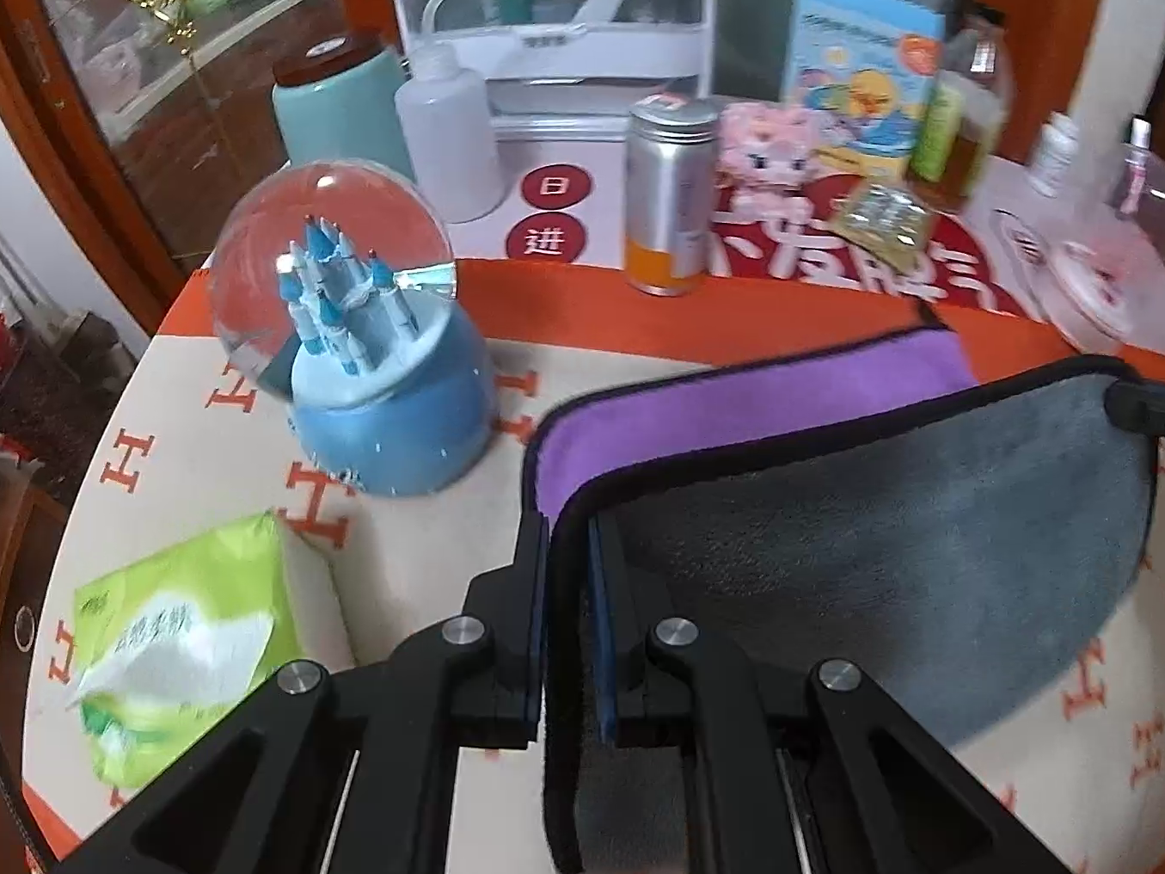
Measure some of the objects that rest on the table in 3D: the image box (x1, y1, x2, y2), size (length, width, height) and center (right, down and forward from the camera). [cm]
1. blue castle snow globe: [210, 161, 495, 496], [8.4, 7.6, 14.4], [-8.5, -2.9, 20.3] cm

